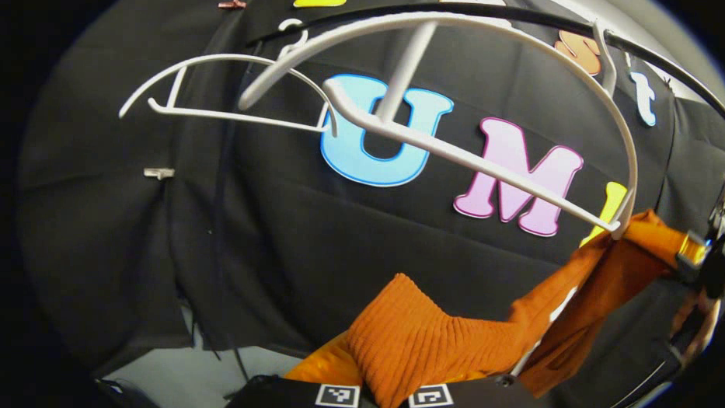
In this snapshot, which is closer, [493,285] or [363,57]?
[363,57]

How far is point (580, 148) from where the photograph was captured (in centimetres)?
50.8

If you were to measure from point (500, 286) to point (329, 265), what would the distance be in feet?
1.775

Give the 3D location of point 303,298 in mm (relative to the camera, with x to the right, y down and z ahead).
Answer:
(-212, 370, 795)

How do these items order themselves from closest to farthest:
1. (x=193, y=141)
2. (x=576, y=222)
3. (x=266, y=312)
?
(x=576, y=222) < (x=193, y=141) < (x=266, y=312)

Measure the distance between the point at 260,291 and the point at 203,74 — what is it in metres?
0.916

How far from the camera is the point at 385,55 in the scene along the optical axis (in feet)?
1.784

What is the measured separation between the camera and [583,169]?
1.693 feet

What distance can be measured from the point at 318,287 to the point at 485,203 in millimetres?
587

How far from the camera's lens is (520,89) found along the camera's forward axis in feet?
1.675

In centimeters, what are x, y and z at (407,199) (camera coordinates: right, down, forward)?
(11.6, -1.4, 63.1)

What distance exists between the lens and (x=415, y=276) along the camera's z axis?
687 mm

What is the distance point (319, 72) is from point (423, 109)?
297mm

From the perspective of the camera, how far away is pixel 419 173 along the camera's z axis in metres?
0.608

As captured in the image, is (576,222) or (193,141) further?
(193,141)

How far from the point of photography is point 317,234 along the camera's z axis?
27.71 inches

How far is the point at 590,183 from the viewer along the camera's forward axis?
0.515m
